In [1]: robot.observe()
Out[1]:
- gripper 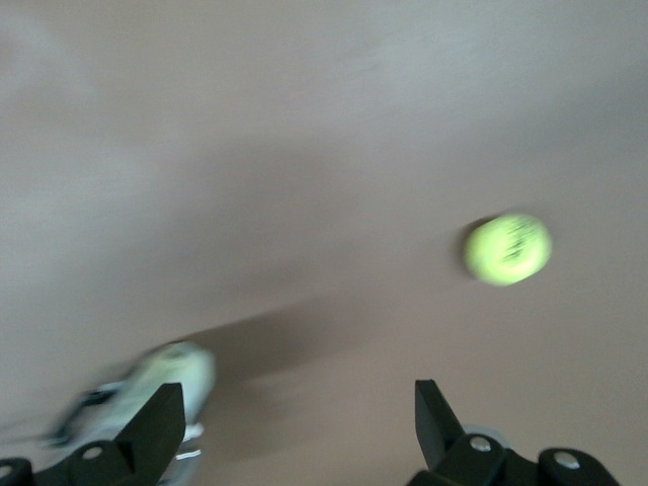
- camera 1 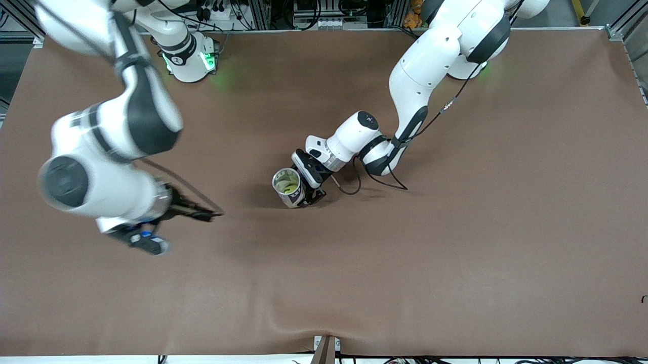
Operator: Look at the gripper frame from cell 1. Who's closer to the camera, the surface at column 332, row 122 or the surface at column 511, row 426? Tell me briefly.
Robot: The surface at column 332, row 122 is in front.
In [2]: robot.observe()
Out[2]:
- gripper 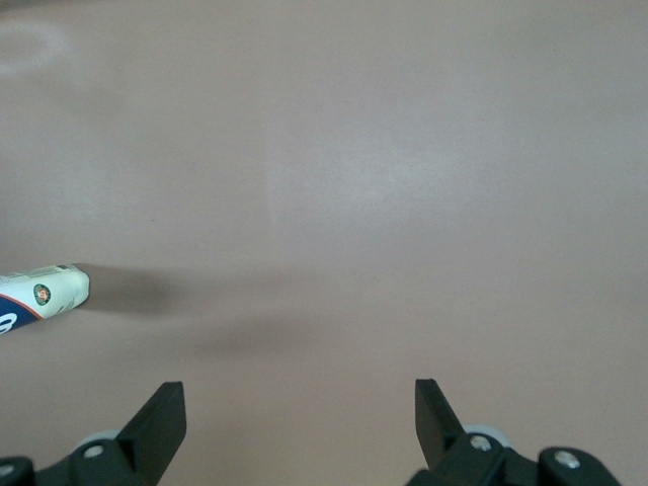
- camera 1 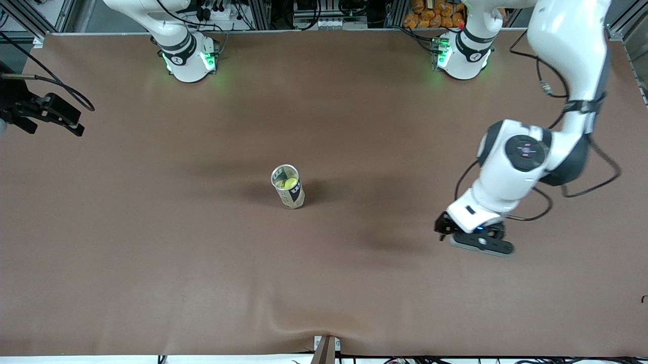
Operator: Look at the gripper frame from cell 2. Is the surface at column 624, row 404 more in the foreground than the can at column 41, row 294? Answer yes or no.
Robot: No
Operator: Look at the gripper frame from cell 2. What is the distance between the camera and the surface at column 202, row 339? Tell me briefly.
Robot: Approximately 25 in.
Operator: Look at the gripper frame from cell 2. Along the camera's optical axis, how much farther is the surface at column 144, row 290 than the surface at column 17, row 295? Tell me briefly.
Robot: It's 6 in deeper.
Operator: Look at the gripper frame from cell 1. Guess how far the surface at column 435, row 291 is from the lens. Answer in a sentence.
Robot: The camera is 18 in from the surface at column 435, row 291.
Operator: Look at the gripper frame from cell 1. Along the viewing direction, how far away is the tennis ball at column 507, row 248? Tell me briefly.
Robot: Close to 15 in.
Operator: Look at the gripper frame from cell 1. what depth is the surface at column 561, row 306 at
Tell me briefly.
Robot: It's 18 in away.
